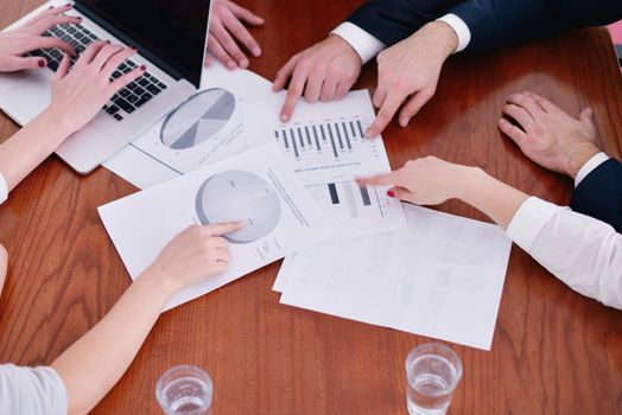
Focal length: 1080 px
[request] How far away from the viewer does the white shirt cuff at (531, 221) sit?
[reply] approx. 1.4 metres
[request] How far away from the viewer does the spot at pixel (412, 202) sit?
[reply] approx. 1.5 metres
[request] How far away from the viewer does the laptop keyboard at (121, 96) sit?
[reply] approx. 1.6 metres
